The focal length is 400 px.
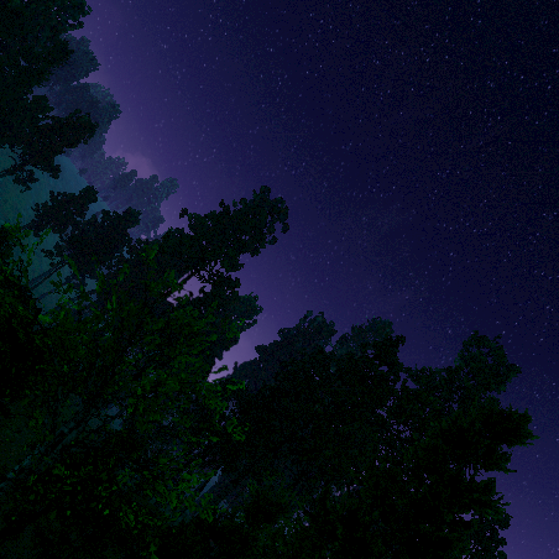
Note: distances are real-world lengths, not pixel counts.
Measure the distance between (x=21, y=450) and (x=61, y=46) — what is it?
7287 centimetres

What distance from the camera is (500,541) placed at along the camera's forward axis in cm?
5738

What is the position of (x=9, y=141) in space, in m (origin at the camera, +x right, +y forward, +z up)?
(-50.54, 71.01, 25.52)

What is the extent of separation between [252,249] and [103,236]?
2935 centimetres

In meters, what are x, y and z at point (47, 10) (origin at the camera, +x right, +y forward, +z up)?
(-43.72, 74.29, 49.96)

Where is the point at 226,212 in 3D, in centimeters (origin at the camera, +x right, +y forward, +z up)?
(-1046, 7632, 1255)

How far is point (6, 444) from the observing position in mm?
29093

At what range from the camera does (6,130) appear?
7096 centimetres

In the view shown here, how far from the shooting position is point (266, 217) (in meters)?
78.4

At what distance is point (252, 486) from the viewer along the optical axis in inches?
1974

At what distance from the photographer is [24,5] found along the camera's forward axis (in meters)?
70.2

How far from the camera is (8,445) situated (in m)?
29.2

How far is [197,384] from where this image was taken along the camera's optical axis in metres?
13.3

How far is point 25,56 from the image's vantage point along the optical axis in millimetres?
69764
